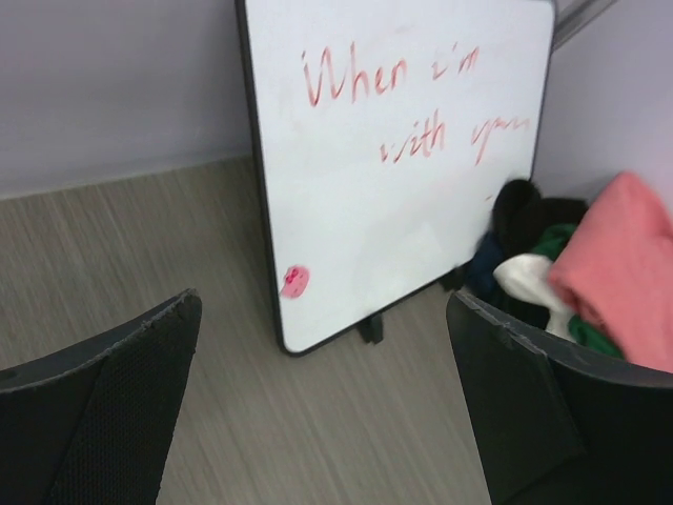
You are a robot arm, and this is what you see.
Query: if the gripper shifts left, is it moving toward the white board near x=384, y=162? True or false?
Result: False.
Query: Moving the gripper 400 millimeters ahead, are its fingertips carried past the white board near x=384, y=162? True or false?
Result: True.
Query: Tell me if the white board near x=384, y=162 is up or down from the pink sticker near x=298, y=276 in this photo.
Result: Up.
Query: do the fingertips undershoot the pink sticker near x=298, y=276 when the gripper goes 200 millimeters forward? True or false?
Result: False.
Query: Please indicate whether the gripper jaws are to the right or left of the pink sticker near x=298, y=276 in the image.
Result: Right.
